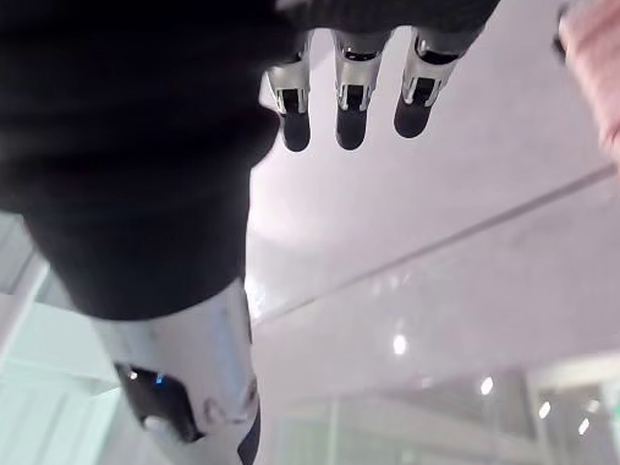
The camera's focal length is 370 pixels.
Input: Which sits closer to the camera, the spot at (300, 367) or the spot at (130, 390), in this frame?
Output: spot at (130, 390)
Input: camera to the spot at (202, 461) distance pls
Answer in centimetres. Roughly is fine. Just the number.
Output: 8
Input: Depth to the spot at (371, 52), please. Answer in centimetres. Roughly is fine. Just the number.
Output: 10
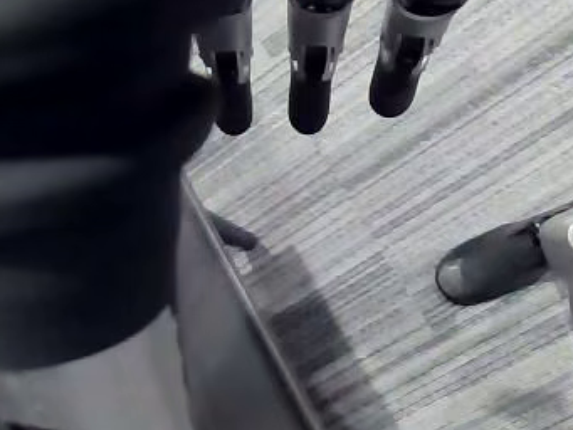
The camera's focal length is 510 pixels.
Input: Which sits closer to the camera, the spot at (121, 200) or the spot at (464, 17), in this frame?
Output: spot at (121, 200)
Input: camera to the spot at (362, 293) distance pls
Answer in centimetres. Roughly is fine. Just the number.
Output: 63
Input: Depth to the spot at (377, 417), please. Answer in centimetres. Roughly is fine. Just the number.
Output: 61
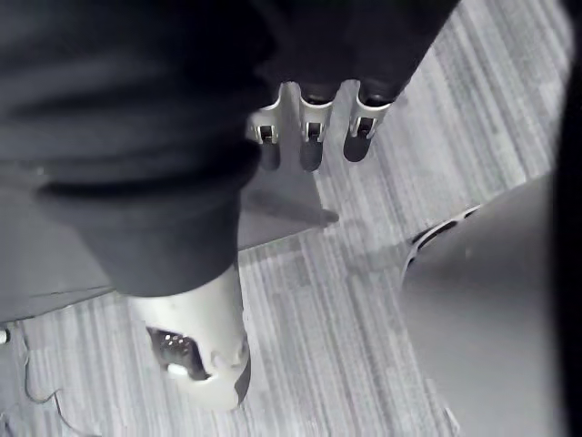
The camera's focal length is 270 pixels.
Input: camera to the spot at (72, 169) distance pls
Answer in centimetres. Roughly is fine. Just the number.
Output: 5
Input: Depth to the spot at (402, 51), please. Answer in centimetres. Roughly is fine. Just the number.
Output: 7
